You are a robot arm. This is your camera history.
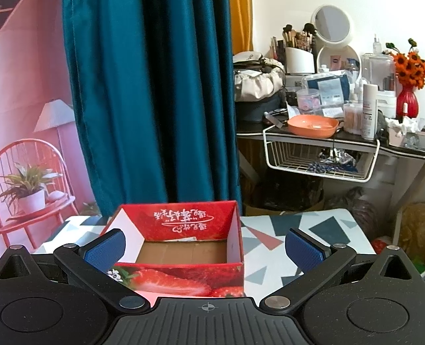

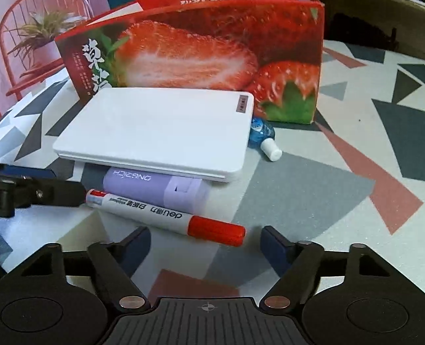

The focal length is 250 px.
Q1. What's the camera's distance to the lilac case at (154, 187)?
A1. 185 mm

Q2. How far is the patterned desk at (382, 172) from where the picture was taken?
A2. 189 mm

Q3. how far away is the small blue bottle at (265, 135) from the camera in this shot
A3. 221 mm

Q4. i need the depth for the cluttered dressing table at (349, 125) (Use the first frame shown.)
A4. 650 mm

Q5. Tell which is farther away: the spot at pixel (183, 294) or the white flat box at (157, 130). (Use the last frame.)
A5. the white flat box at (157, 130)

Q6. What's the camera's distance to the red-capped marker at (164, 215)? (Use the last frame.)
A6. 175 mm

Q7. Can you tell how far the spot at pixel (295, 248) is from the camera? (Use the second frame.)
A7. 99 mm

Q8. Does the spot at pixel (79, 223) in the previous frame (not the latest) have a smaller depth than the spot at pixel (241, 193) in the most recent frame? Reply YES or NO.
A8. NO

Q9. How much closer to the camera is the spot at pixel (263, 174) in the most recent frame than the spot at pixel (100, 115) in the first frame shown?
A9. 413 mm

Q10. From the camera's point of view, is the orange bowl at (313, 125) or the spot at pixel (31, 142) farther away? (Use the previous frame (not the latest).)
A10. the spot at pixel (31, 142)

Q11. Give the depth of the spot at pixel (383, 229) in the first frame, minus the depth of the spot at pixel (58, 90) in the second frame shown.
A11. 620 mm

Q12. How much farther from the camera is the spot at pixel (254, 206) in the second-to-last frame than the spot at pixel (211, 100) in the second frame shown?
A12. 848 mm

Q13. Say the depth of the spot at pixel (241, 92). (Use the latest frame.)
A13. 235 mm

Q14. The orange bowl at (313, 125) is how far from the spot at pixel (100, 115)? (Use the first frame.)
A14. 593 mm

